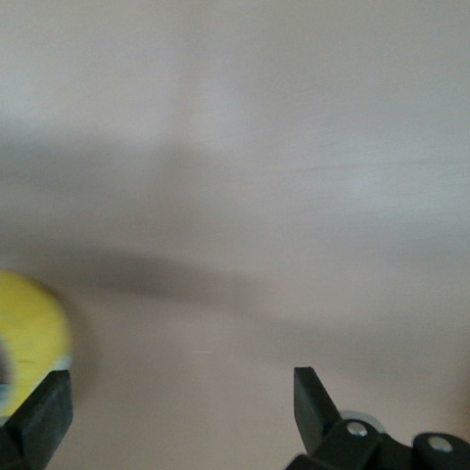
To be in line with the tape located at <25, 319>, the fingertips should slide 10.6 cm left.
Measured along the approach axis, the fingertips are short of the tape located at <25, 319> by 8.0 cm.
